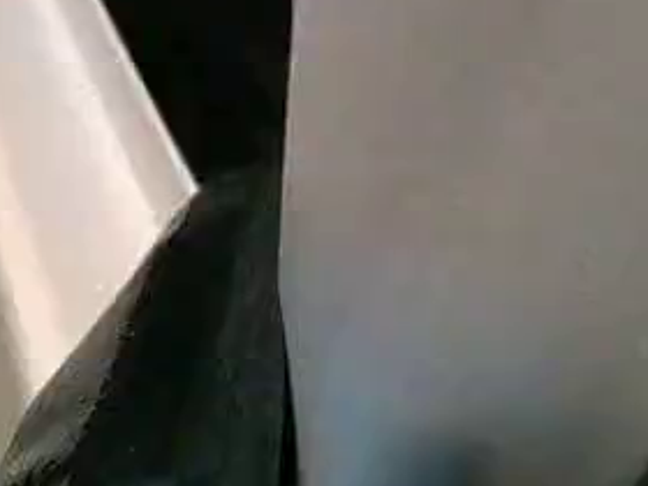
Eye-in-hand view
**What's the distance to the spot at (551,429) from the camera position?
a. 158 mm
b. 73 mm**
b. 73 mm

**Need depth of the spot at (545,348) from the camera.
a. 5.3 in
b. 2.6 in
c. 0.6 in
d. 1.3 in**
b. 2.6 in

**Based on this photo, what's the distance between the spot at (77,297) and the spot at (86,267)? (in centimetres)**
0.8 cm

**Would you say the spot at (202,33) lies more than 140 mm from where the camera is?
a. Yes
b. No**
a. Yes

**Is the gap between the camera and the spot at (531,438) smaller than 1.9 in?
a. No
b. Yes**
a. No

